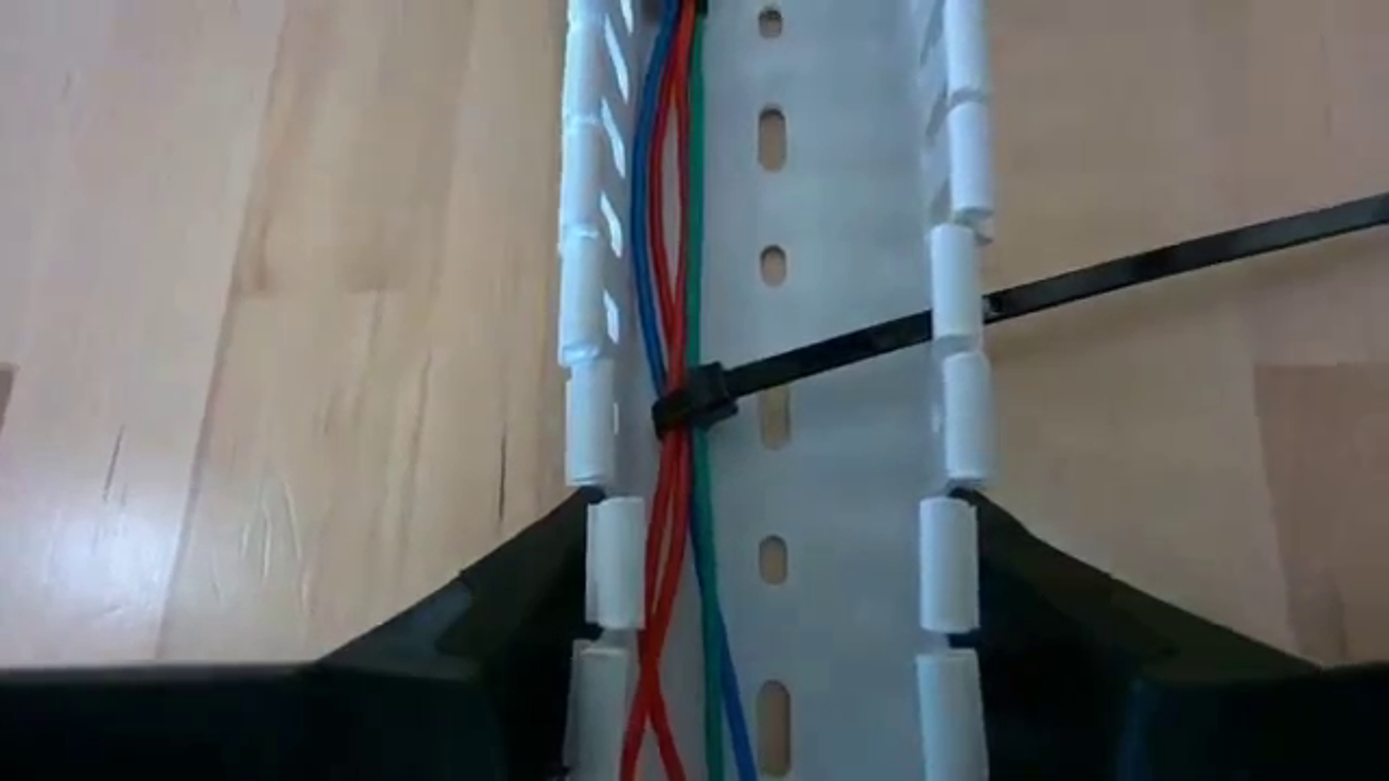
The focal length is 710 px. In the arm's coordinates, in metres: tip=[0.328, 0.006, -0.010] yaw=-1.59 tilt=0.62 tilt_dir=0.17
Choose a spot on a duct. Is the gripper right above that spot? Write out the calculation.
Duct: pixel (836, 413)
Spot straight below the gripper: (766, 520)
Error right in the image ≈ 0.012 m
Error up in the image ≈ 0.017 m
Image right, in the arm's axes = (cos(yaw), sin(yaw)) = (cos(-1.59), sin(-1.59)) = (-0.019, -1.000)
Image up, in the arm's axes = (-sin(yaw), cos(yaw)) = (1.000, -0.019)
Move = error right · image right + error up · image up = 0.012 · (-0.019, -1.000) + 0.017 · (1.000, -0.019) = (0.017, -0.012) m
New position = tip + move = (0.328, 0.006) + (0.017, -0.012) = (0.345, -0.006) m
Distance to move = √(0.017² + (-0.012)²) = 0.021 m
Lined up (within 0.02 m)? 0.021 ≥ 0.02, so no
